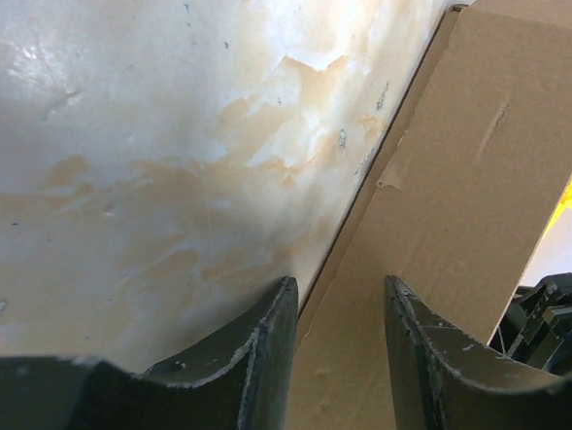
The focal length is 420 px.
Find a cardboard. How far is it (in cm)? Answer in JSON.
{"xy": [521, 68], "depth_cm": 14.3}
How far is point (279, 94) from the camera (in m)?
0.11
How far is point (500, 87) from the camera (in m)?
0.14
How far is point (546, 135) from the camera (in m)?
0.14
